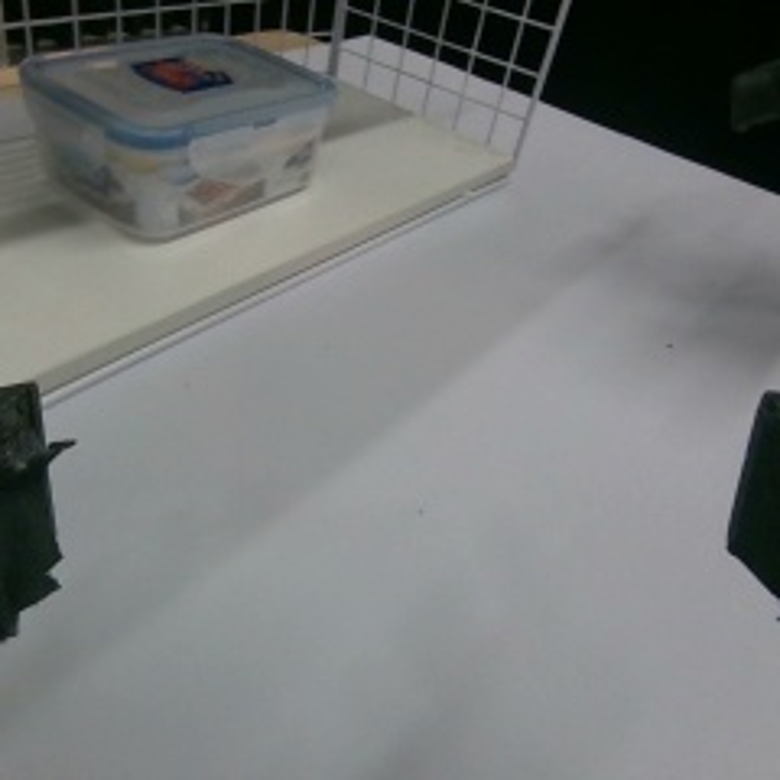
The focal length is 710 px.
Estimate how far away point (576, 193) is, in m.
0.44
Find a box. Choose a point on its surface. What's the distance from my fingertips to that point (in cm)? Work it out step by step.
Where the fingertips would meet: pixel (389, 430), depth ≈ 11.2 cm
Box: pixel (180, 121), depth ≈ 26.8 cm
Forward = object depth - fingertip depth = 26.8 - 11.2 = 15.6 cm
Right of the fingertips ≈ -6.5 cm
Down from the fingertips ≈ -10.9 cm
Straight-line distance = √(forward² + right² + down²) = √(15.6² + (-6.5)² + (-10.9)²) = 20.1 cm
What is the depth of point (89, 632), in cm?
17.8
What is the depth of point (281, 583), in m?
0.20
